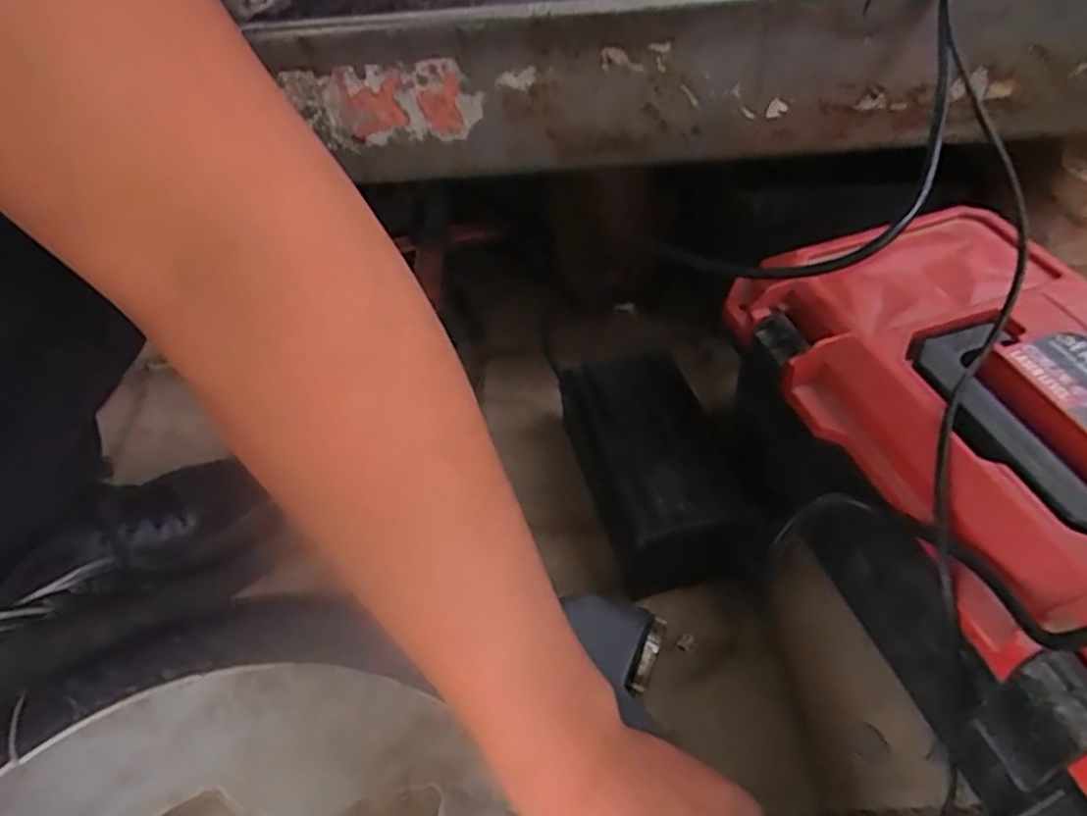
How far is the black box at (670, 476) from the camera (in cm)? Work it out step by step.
Edge pixels: (616, 359), (702, 583)
Actual size ≈ 17.2 cm
Size in the image = sqrt((702 - 616)^2 + (583 - 359)^2) = 240 px
Focal length ≈ 750 px
Distance = focal length * actual size / size in the image = 750 * 17.2 / 240 = 53.8 cm
